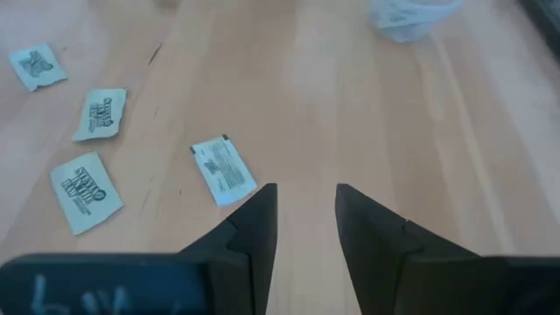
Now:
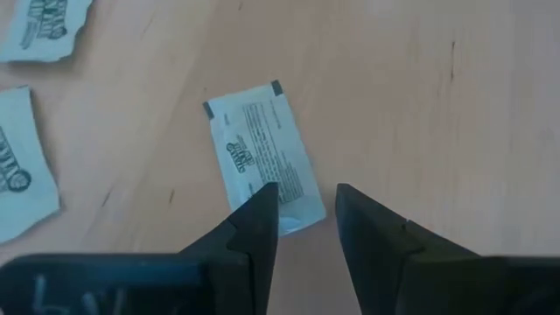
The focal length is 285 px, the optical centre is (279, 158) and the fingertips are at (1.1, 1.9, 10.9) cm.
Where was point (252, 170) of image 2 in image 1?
[219, 173]
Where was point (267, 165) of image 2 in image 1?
[226, 171]
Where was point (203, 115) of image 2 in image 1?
[190, 153]
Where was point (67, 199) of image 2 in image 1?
[126, 201]
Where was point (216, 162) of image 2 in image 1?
[200, 173]
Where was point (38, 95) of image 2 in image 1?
[100, 155]
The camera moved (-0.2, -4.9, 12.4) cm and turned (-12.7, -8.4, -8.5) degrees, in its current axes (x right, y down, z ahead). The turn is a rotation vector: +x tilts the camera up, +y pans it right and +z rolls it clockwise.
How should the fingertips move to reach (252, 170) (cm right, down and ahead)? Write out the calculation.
Match in image 1: (219, 173)
Lens distortion: small
Corrected for the turn = (219, 173) rotated by (12.7, 8.4, 8.5) degrees = (264, 104)
Disparity in y = 104 - 170 = -66 px
Pixels from centre = 104 - 158 = -54 px
Depth = (focal length * move down - pixels from centre * move ahead) / disparity = (285 * (-4.9) - (-54) * 12.4) / (-66) = (-1396.5 - (-669.6)) / (-66) = -726.9 / (-66) = 11.0 cm
Right of the camera = (x - centre x) * depth / focal length = (252 - 279) * 11.0 / 285 = -1.0 cm
Down from the camera = (y - centre y) * depth / focal length = (170 - 158) * 11.0 / 285 = 0.5 cm
Offset = (right, down, depth) - fingertips = (-1.0, 0.5, 11.0) - (1.1, 1.9, 10.9) = (-2.1, -1.4, 0.1) cm
Would closing now pinch that exact spot? maybe
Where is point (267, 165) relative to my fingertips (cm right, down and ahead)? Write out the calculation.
Match in image 1: (226, 171)
Lens distortion: small
Corrected for the turn = (226, 171) rotated by (12.7, 8.4, 8.5) degrees = (271, 103)
Disparity in y = 103 - 165 = -62 px
Pixels from centre = 103 - 158 = -55 px
Depth = (focal length * move down - pixels from centre * move ahead) / disparity = (285 * (-4.9) - (-55) * 12.4) / (-62) = (-1396.5 - (-682)) / (-62) = -714.5 / (-62) = 11.5 cm
Right of the camera = (x - centre x) * depth / focal length = (267 - 279) * 11.5 / 285 = -0.5 cm
Down from the camera = (y - centre y) * depth / focal length = (165 - 158) * 11.5 / 285 = 0.3 cm
Offset = (right, down, depth) - fingertips = (-0.5, 0.3, 11.5) - (1.1, 1.9, 10.9) = (-1.6, -1.6, 0.6) cm
Would closing now pinch that exact spot? maybe
